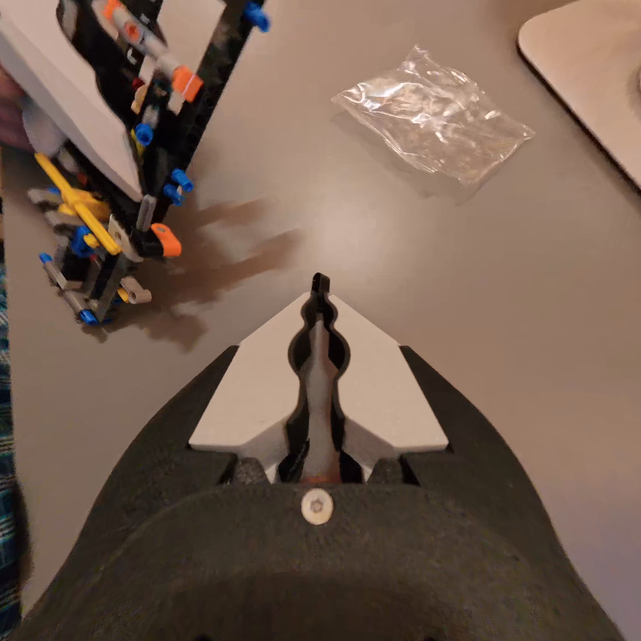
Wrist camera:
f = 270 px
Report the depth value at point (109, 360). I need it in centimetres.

15.9 cm

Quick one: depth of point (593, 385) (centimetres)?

14.5 cm

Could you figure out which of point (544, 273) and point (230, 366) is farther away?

point (544, 273)

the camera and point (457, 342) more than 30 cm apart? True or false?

false

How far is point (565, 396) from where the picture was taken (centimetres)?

14.4 cm

